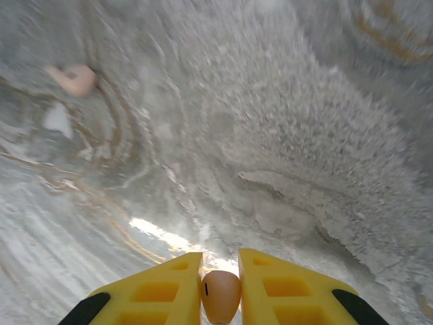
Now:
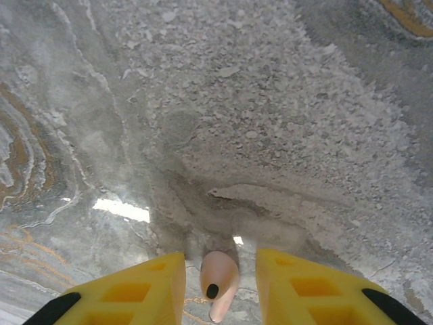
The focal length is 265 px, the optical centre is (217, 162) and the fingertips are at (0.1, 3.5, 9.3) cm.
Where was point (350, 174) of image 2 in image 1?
[353, 169]
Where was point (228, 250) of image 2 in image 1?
[248, 226]
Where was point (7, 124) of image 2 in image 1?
[114, 116]
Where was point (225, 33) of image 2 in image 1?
[258, 60]
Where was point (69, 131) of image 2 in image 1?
[150, 122]
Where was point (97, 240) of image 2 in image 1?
[153, 205]
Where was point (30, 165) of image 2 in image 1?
[122, 144]
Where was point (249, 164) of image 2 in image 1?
[270, 155]
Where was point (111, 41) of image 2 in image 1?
[185, 65]
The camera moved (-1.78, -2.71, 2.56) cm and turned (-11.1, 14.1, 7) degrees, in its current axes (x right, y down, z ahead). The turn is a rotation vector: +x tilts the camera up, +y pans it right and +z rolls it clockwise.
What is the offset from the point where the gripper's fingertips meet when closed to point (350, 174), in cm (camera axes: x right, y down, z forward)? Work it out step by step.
Match in image 1: (353, 169)
Lens distortion: small
With the camera's turn undone = (353, 169) rotated by (11.1, -14.1, -7) degrees = (277, 107)
Shift in x = 277 - 350 = -73 px
Pixels from centre = 277 - 217 = 60 px
Depth = (focal length × move right - pixels from centre × move ahead) / shift = (265 × (-1.78) - 60 × 2.56) / (-73) = (-471.7 - 153.6) / (-73) = -625.3 / (-73) = 8.6 cm
Right of the camera = (x - centre x) × depth / focal length = (350 - 217) × 8.6 / 265 = 4.3 cm
Down from the camera = (y - centre y) × depth / focal length = (174 - 162) × 8.6 / 265 = 0.4 cm
From the fingertips = (right, down, depth) - fingertips = (4.3, 0.4, 8.6) - (0.1, 3.5, 9.3) = (4.2, -3.1, -0.7) cm
Between the fingers? no
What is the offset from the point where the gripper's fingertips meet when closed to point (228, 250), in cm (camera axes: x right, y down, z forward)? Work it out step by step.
Match in image 1: (248, 226)
Lens distortion: small
With the camera's turn undone = (248, 226) rotated by (11.1, -14.1, -7) degrees = (187, 173)
Shift in y = 173 - 250 = -77 px
Pixels from centre = 173 - 162 = 11 px
Depth = (focal length × move down - pixels from centre × move ahead) / shift = (265 × (-2.71) - 11 × 2.56) / (-77) = (-718.15 - 28.16) / (-77) = -746.31 / (-77) = 9.7 cm
Right of the camera = (x - centre x) × depth / focal length = (228 - 217) × 9.7 / 265 = 0.4 cm
Down from the camera = (y - centre y) × depth / focal length = (250 - 162) × 9.7 / 265 = 3.2 cm
From the fingertips = (right, down, depth) - fingertips = (0.4, 3.2, 9.7) - (0.1, 3.5, 9.3) = (0.3, -0.3, 0.4) cm
Between the fingers? yes
